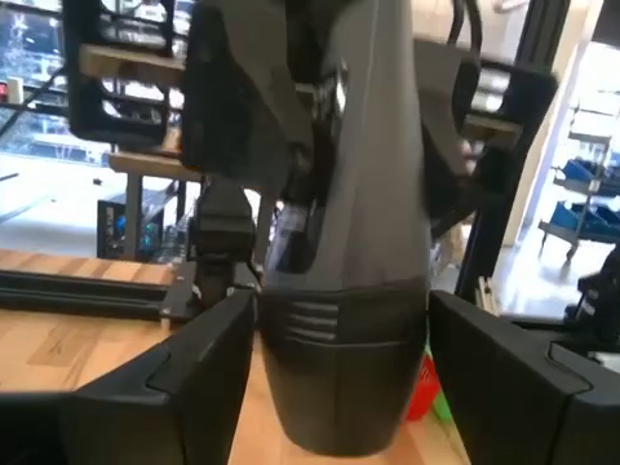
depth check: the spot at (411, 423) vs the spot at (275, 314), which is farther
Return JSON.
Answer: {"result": "spot at (411, 423)"}
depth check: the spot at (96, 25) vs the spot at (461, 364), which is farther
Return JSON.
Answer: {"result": "spot at (96, 25)"}
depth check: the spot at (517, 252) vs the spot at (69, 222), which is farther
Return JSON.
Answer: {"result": "spot at (517, 252)"}
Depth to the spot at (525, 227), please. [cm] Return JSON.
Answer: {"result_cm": 443.3}
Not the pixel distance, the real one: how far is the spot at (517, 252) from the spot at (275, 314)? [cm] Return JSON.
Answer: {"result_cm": 452.2}
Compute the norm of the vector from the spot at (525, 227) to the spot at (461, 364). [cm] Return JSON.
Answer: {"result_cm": 489.8}
